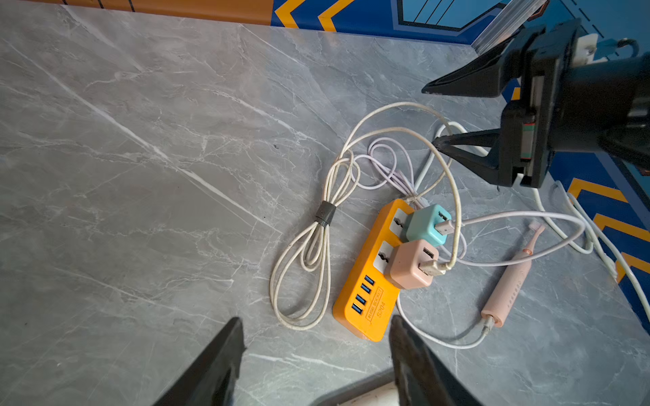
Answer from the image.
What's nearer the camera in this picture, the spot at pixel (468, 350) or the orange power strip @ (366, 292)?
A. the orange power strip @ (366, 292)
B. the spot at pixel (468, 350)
A
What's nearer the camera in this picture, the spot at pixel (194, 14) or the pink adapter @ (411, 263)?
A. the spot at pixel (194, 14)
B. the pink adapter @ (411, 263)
B
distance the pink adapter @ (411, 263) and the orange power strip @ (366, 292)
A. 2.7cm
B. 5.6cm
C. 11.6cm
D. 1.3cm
B
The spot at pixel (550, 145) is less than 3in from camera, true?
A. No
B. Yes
A
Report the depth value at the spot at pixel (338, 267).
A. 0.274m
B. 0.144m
A
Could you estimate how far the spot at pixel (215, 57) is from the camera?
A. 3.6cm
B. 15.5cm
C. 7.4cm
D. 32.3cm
D
